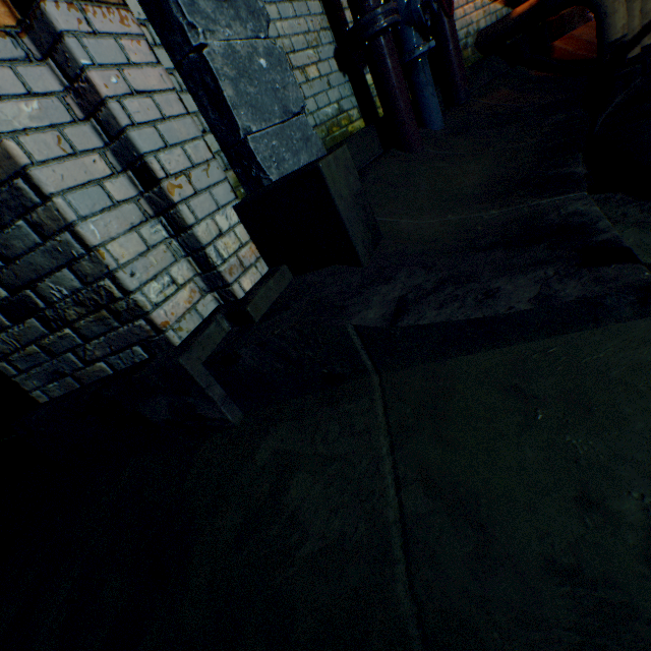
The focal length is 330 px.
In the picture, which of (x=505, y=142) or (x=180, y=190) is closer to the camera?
(x=180, y=190)

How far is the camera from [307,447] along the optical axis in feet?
3.77

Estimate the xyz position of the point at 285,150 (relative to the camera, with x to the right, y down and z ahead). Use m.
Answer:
(-0.22, -0.96, 1.78)

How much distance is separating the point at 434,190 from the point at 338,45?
1.53 m

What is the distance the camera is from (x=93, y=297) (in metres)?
1.24

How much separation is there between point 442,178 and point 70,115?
207 centimetres

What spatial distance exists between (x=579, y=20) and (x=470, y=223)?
485cm

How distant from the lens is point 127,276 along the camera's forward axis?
3.95ft

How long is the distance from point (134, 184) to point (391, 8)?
2.19 m

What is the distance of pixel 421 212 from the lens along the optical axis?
1.90 metres

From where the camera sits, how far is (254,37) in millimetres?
1674

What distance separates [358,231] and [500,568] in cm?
123

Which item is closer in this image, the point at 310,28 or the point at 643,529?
the point at 643,529

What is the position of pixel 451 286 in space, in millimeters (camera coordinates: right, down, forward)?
(464, -145, 1203)

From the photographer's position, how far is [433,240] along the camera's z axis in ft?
5.13

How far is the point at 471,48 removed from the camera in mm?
3680

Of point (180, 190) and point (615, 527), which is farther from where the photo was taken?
point (180, 190)

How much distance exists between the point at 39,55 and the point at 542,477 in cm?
196

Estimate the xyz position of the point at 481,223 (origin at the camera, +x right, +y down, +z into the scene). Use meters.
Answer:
(0.75, -0.49, 1.57)

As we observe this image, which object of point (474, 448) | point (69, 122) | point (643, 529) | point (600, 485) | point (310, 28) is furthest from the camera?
point (310, 28)

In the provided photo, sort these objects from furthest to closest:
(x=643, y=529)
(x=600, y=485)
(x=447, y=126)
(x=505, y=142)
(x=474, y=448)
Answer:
(x=447, y=126), (x=505, y=142), (x=474, y=448), (x=600, y=485), (x=643, y=529)

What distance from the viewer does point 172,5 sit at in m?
1.34

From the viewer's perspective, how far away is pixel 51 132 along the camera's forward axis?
1075 millimetres
